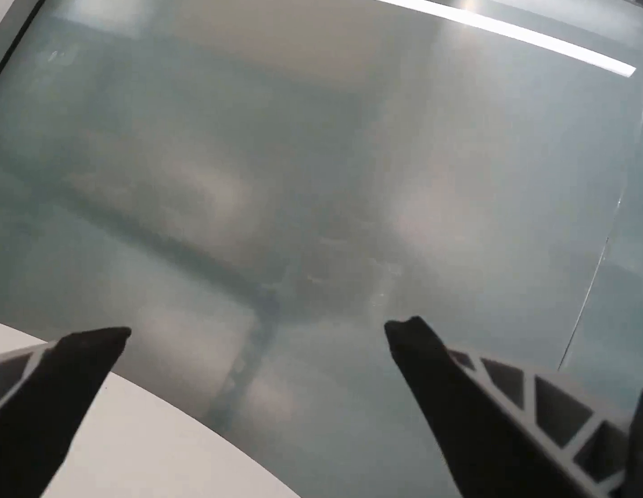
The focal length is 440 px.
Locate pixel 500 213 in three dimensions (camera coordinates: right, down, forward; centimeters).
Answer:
(29.8, -5.7, 73.9)

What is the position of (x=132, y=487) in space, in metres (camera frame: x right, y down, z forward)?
(-0.185, 0.244, 0.410)

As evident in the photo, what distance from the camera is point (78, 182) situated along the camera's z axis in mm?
877

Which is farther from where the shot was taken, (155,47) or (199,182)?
(155,47)

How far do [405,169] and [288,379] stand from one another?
42.0 centimetres

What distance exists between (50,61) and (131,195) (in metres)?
0.45

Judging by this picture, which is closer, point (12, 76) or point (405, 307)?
point (405, 307)

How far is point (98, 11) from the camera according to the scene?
947 mm

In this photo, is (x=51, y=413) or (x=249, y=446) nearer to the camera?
(x=51, y=413)

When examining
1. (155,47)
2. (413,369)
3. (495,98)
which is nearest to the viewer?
(413,369)

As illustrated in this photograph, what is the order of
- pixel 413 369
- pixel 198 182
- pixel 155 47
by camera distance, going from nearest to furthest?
1. pixel 413 369
2. pixel 198 182
3. pixel 155 47

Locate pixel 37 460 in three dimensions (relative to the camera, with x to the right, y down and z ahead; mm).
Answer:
(-53, 41, 73)

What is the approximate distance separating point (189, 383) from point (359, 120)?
58.0 cm

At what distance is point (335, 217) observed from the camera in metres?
0.79

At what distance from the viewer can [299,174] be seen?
0.81 m

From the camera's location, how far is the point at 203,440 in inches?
23.73

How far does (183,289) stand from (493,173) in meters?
0.59

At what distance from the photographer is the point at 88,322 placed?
82.5 centimetres

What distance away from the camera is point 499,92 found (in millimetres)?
777

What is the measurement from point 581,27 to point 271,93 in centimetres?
59.6

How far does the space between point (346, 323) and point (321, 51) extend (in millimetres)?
533

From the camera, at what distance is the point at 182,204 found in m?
0.84

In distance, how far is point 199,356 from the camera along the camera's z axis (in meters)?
0.79
